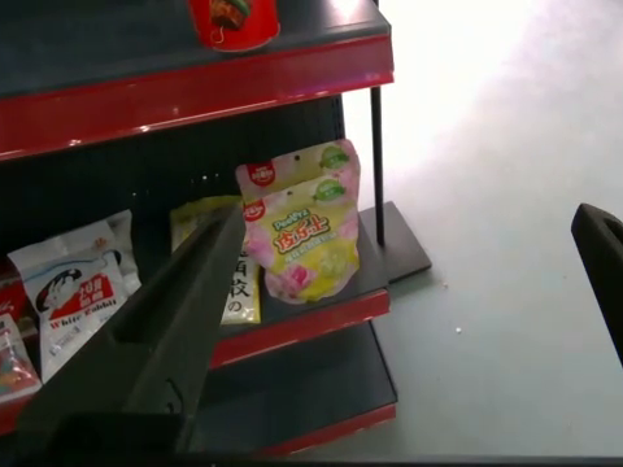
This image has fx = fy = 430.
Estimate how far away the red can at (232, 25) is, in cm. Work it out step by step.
True size ~ 6.3 cm
Edge pixels: (195, 25), (279, 25)
Size in pixels = 279 - 195 = 84 px
Distance = focal length * true size / size in pixels = 430 * 6.3 / 84 = 32.2 cm
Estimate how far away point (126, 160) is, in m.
0.702
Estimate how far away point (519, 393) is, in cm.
115.2
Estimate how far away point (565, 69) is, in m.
1.977
